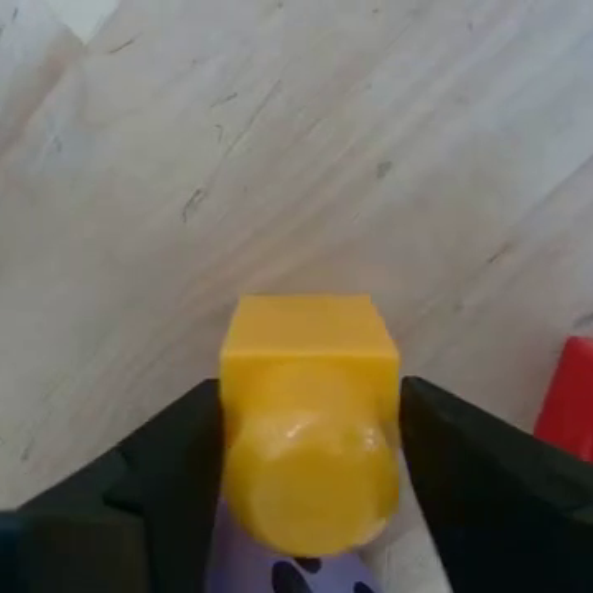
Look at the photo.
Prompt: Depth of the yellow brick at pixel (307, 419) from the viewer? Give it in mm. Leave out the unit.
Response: 80

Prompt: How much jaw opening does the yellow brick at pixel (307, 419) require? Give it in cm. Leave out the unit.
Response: 3.0

